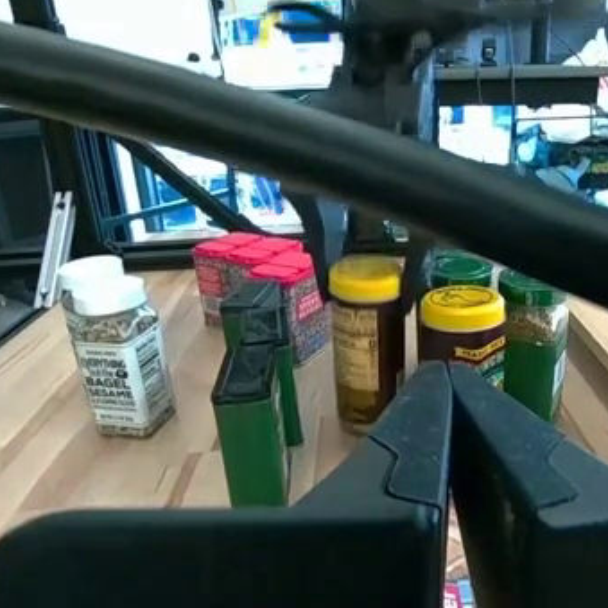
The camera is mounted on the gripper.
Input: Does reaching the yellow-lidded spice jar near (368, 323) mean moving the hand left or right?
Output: Left
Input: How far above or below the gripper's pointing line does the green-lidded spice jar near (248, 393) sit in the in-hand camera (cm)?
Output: 6.2 centimeters down
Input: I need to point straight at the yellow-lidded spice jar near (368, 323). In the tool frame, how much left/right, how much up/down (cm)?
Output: 2.2 centimeters left, 8.9 centimeters down
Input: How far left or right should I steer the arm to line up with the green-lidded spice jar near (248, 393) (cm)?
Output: 6.4 centimeters left
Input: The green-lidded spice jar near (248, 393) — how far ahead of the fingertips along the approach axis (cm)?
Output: 10.1 centimeters
